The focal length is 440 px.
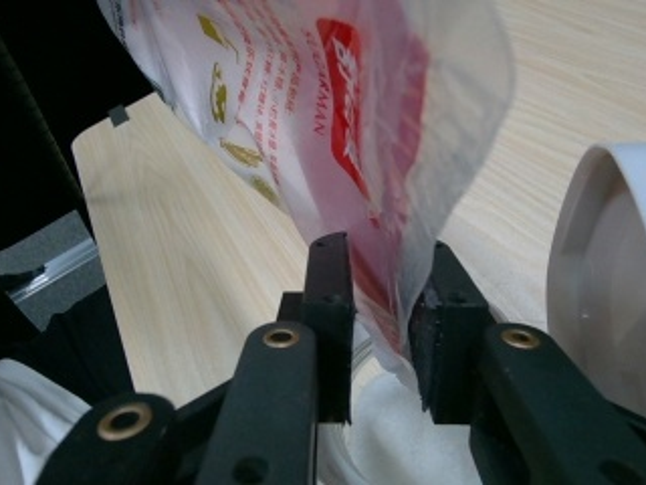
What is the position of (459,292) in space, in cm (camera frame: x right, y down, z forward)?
(2.4, 0.9, 7.7)

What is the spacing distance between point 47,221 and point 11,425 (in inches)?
47.25

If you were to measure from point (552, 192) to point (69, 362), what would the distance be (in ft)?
1.420

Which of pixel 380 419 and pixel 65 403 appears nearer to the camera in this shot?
pixel 380 419

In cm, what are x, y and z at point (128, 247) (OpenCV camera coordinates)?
(-17.0, 0.4, 39.0)

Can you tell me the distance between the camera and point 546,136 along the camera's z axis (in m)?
0.333

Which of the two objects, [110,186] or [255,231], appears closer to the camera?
[255,231]

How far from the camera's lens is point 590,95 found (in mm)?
345

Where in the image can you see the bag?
(356, 112)

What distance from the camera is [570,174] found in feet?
0.997

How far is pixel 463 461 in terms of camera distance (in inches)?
8.50

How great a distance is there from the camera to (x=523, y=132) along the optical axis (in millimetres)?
341

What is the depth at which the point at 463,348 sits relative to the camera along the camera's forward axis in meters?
0.075

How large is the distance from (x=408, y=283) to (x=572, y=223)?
0.068 m

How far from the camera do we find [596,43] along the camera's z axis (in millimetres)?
383

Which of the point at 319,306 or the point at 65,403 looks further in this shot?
the point at 65,403

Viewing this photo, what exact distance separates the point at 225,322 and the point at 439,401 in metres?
0.251

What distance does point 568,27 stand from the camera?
409 millimetres
